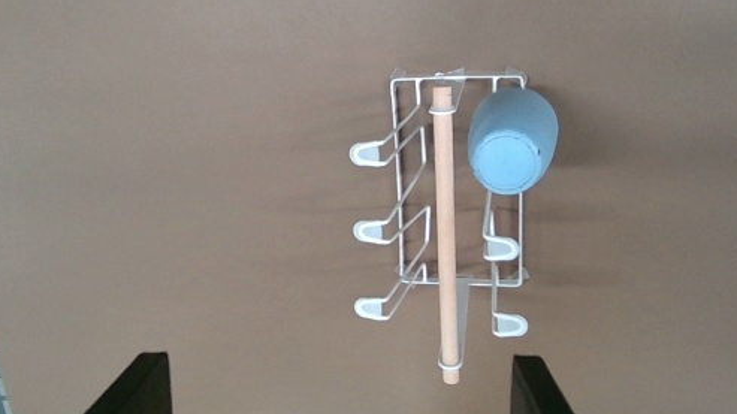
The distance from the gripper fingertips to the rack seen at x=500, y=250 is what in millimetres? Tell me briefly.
It measures 319 millimeters.
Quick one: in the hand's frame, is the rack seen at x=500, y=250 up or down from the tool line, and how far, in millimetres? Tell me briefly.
Go 28 millimeters down.
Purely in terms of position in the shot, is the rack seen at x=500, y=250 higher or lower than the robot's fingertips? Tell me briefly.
The rack seen at x=500, y=250 is higher in the shot.
